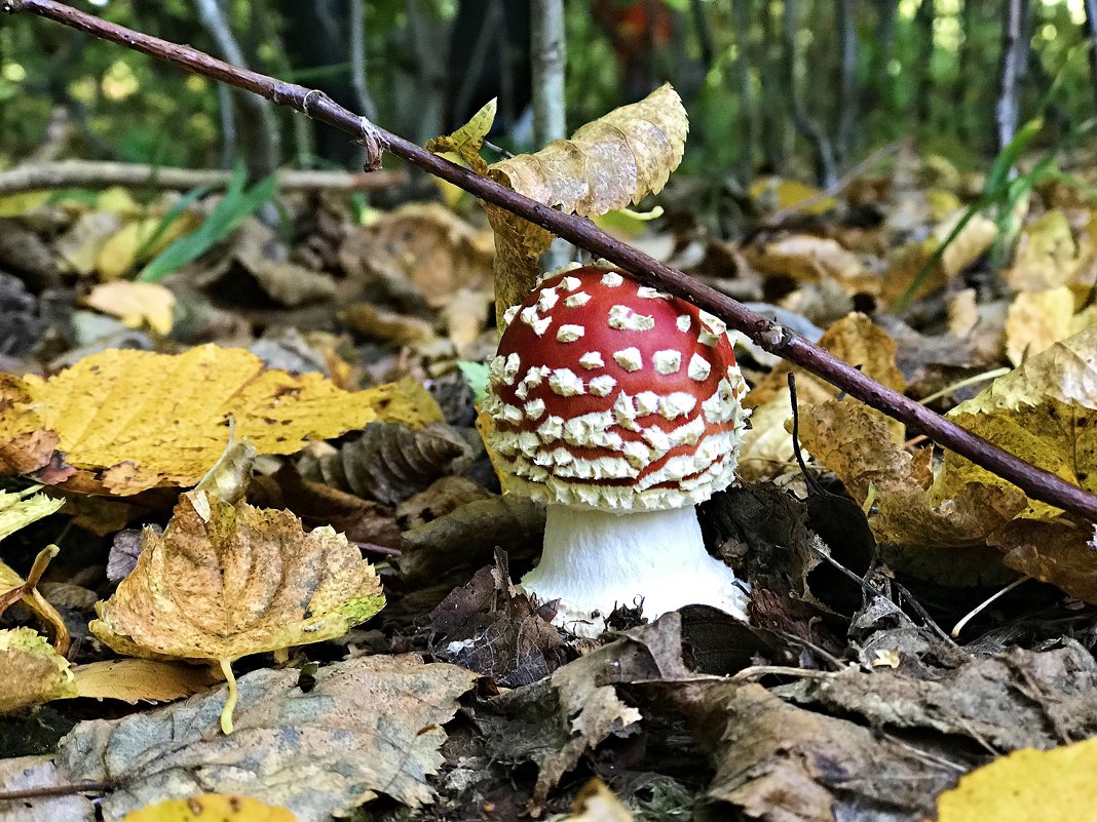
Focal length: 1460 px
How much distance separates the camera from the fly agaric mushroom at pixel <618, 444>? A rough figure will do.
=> The fly agaric mushroom at pixel <618, 444> is at a depth of 12 in.
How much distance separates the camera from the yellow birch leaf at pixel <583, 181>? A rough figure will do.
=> The yellow birch leaf at pixel <583, 181> is at a depth of 12 in.
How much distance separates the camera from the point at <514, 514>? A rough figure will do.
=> The point at <514, 514> is at a depth of 14 in.
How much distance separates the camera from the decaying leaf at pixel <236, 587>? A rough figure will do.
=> The decaying leaf at pixel <236, 587> is at a depth of 12 in.
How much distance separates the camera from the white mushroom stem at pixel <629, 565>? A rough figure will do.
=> The white mushroom stem at pixel <629, 565> is at a depth of 13 in.
